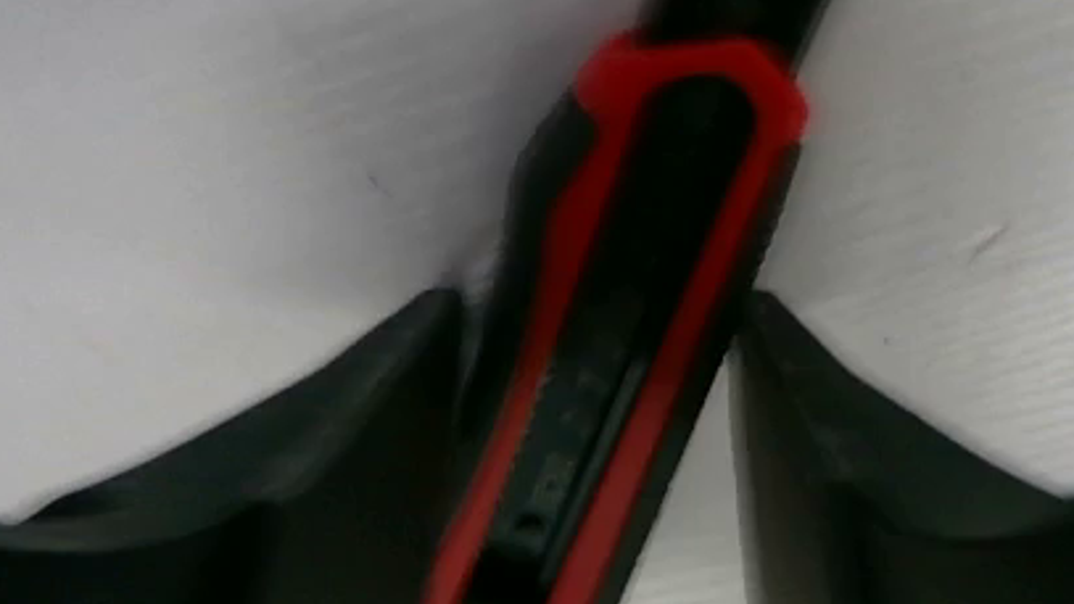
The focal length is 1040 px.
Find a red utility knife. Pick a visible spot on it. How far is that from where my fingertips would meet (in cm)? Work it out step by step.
Where the fingertips would meet: at (592, 310), depth ≈ 14.9 cm
Red utility knife: at (650, 183), depth ≈ 11.8 cm
Forward = object depth - fingertip depth = 11.8 - 14.9 = -3.1 cm
Right of the fingertips ≈ 0.8 cm
Down from the fingertips ≈ -1.8 cm
Distance = √(forward² + right² + down²) = √((-3.1)² + 0.8² + (-1.8)²) = 3.7 cm
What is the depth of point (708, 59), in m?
0.113
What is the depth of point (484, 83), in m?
0.132
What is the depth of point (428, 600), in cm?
14.0
